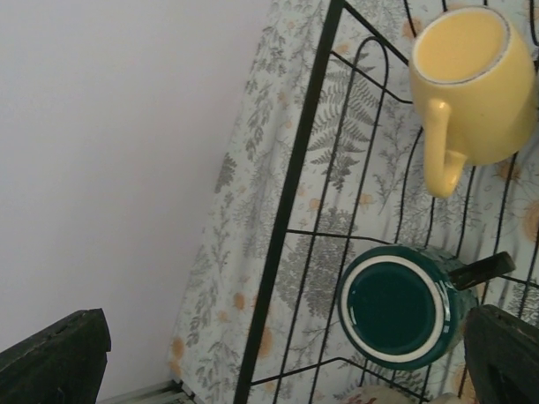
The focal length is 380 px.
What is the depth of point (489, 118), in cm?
23.9
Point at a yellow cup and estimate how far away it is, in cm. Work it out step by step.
Pixel: (474, 86)
Edge pixels: (415, 108), (536, 89)
Span in pixels = √((536 - 415)² + (108 - 89)²) = 122 px
Physical span ≈ 7.5 cm
Depth = focal length · physical span / span in pixels = 380 · 7.5 / 122 = 23.4 cm
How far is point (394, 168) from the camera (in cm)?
38.2
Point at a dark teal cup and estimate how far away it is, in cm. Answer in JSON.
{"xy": [408, 298], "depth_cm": 25.0}
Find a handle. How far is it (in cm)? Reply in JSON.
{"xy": [442, 160], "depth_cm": 25.8}
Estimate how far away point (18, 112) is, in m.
0.34
